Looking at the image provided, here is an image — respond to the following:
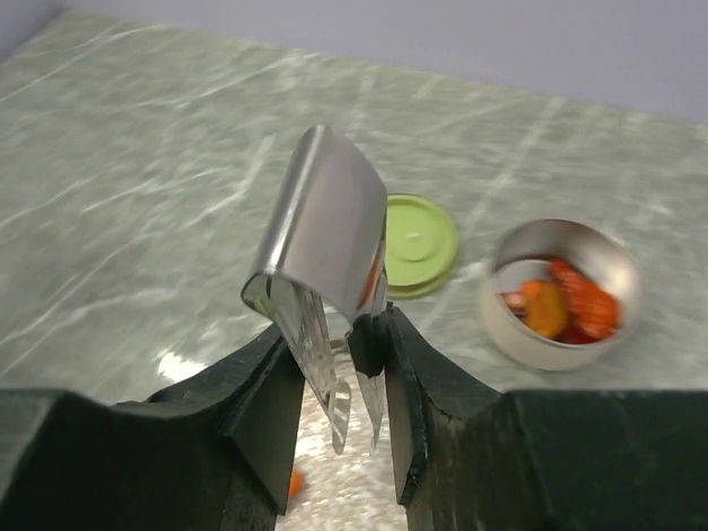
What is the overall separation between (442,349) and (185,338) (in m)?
0.232

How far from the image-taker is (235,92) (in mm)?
577

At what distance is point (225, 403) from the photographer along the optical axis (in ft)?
0.234

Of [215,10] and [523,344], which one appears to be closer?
[523,344]

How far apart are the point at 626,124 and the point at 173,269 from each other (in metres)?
0.525

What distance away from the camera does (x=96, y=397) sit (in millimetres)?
383

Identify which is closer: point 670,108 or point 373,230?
point 373,230

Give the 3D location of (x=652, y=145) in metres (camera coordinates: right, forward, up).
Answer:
(0.332, 0.480, 0.133)

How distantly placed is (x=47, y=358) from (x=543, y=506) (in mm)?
482

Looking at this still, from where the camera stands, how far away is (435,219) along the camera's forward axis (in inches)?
17.14

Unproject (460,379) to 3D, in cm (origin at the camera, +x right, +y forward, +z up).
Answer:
(2.1, 8.5, -2.2)

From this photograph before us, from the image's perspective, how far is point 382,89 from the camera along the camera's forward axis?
56.0 cm

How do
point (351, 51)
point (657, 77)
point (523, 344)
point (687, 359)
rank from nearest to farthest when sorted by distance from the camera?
point (523, 344) → point (687, 359) → point (657, 77) → point (351, 51)

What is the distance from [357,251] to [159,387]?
0.342m

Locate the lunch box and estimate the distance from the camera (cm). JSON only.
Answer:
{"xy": [561, 293], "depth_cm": 33.9}

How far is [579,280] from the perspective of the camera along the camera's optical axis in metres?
0.334

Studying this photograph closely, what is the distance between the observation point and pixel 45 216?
0.493 meters

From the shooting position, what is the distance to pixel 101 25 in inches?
27.03
